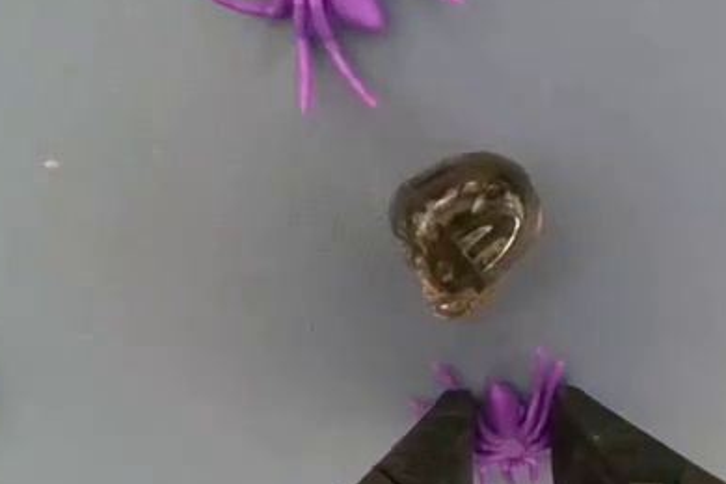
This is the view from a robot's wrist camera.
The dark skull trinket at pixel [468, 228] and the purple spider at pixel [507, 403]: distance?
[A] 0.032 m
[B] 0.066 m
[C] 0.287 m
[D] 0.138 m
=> [A]
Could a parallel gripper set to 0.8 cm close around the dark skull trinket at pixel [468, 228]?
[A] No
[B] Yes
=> [A]
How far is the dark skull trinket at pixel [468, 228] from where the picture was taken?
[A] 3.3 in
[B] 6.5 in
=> [A]
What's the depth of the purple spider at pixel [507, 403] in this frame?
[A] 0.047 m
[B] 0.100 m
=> [B]
